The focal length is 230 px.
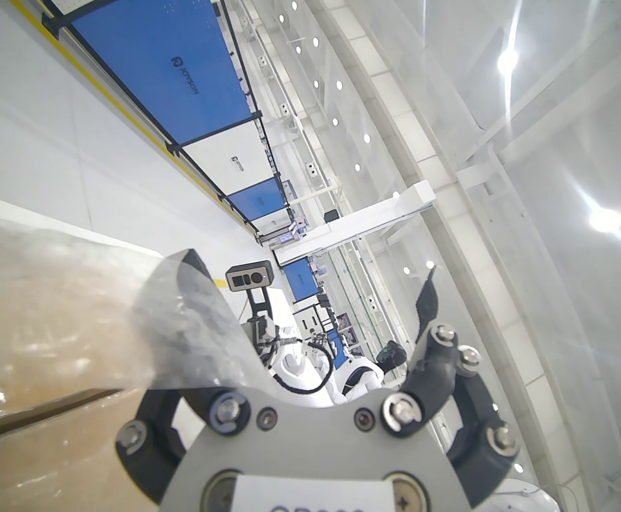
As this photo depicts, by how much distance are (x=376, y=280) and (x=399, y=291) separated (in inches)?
28.79

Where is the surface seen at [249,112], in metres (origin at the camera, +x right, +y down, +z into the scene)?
(-0.728, -1.564, 2.475)

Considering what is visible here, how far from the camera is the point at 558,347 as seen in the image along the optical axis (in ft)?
13.197

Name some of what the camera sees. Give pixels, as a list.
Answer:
- clear tape strip (193, 328)

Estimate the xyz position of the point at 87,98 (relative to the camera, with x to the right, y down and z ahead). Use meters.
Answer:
(-1.555, -1.065, 1.427)

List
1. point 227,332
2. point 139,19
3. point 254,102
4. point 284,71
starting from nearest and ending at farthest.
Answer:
point 227,332
point 139,19
point 254,102
point 284,71

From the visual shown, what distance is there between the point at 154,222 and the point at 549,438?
7.764 meters

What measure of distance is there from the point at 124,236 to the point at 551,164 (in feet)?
17.462

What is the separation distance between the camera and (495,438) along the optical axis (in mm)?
61

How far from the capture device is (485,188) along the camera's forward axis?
433.1 centimetres

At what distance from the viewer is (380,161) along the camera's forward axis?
18.694 feet

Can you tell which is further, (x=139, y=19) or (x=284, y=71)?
(x=284, y=71)

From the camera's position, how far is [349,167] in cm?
687.1

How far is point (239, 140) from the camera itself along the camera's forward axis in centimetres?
279.3

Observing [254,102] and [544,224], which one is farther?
[544,224]

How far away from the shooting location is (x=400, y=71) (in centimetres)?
476.7

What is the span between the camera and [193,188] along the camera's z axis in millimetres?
2854

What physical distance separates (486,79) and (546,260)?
3.238 meters
